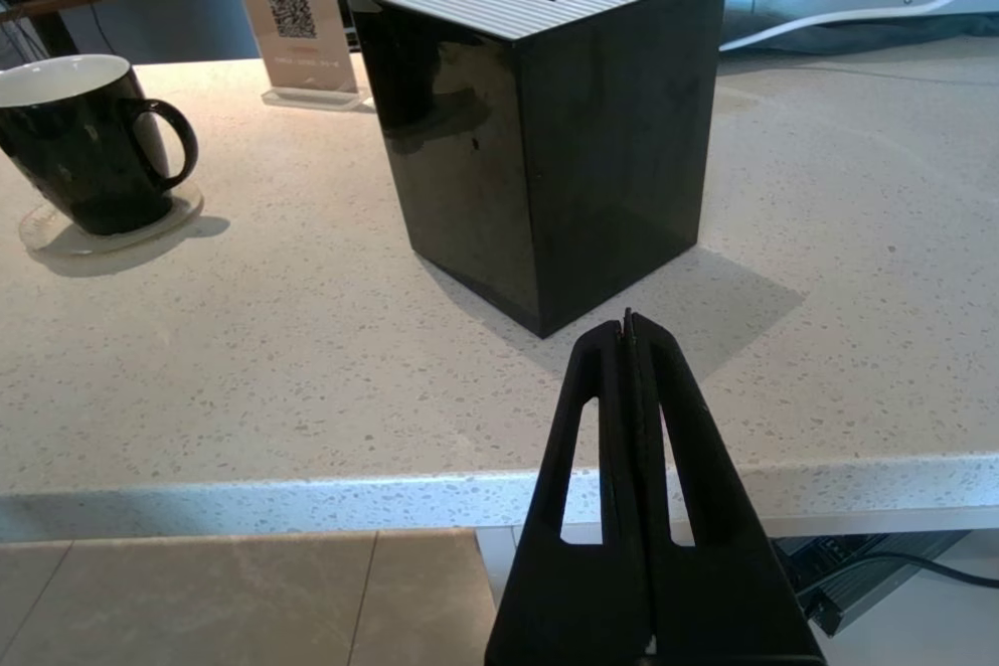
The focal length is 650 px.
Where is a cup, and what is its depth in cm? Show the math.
Location: (76, 136)
Edge pixels: (34, 186), (136, 84)
Apparent span = √((136 - 34)² + (186 - 84)²) = 144 px
Real span ≈ 9.2 cm
Depth = focal length · real span / apparent span = 650 · 9.2 / 144 = 41.5 cm
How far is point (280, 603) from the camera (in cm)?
115.3
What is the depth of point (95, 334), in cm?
36.6
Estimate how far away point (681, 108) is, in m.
0.322
